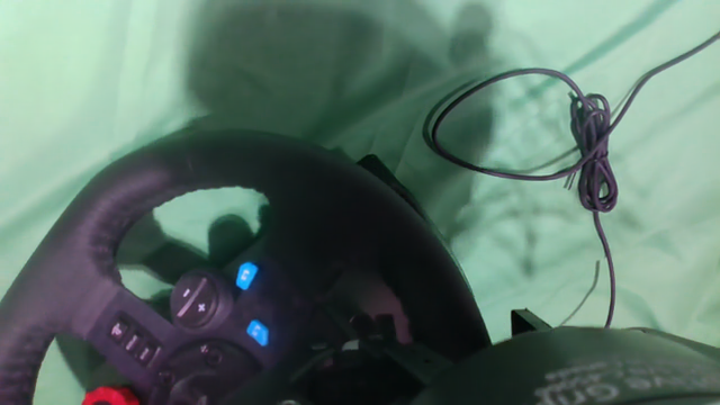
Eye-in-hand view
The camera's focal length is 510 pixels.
- What depth does the camera see point column 620, row 104 at?
A) 15.4 cm
B) 40.2 cm
C) 24.9 cm
D) 9.6 cm
- B) 40.2 cm
- What depth does the camera see point column 475, row 21 at?
A) 34.8 cm
B) 23.4 cm
C) 77.0 cm
D) 51.8 cm
- A) 34.8 cm
- What depth does the camera see point column 54, row 34 at?
A) 239.9 cm
B) 119.7 cm
C) 29.8 cm
D) 59.7 cm
- C) 29.8 cm
- What depth does the camera see point column 479, row 141 at?
A) 39.1 cm
B) 209.2 cm
C) 119.6 cm
D) 68.4 cm
- A) 39.1 cm
- What depth does the camera see point column 449, row 146 at?
A) 25.8 cm
B) 38.8 cm
- B) 38.8 cm
- What depth does the camera see point column 374, row 39 at?
A) 67.3 cm
B) 33.9 cm
C) 17.1 cm
- B) 33.9 cm
